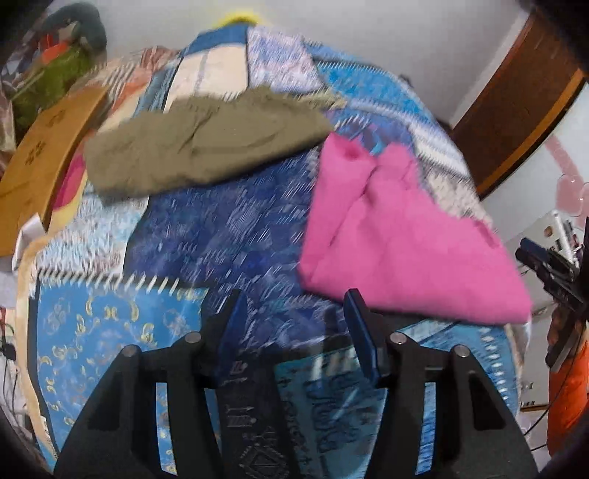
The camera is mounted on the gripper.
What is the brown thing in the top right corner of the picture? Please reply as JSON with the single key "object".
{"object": "wooden door"}

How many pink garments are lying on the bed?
Just one

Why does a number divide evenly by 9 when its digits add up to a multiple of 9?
Every power of ten is one more than a multiple of 9, so a number and its digit sum leave the same remainder when divided by 9.

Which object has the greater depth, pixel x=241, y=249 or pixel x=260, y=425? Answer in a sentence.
Between pixel x=241, y=249 and pixel x=260, y=425, the one lying at greater depth is pixel x=241, y=249.

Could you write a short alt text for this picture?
Black gripper fingers reach over a patchwork-covered bed with a pink garment and an olive-brown one lying on it.

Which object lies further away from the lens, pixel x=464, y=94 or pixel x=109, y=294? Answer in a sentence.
Between pixel x=464, y=94 and pixel x=109, y=294, the greater distance from the camera belongs to pixel x=464, y=94.

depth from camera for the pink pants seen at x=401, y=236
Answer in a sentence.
The z-distance from the camera to the pink pants seen at x=401, y=236 is 0.160 m.

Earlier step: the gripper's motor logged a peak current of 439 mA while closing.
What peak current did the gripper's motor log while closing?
439 mA

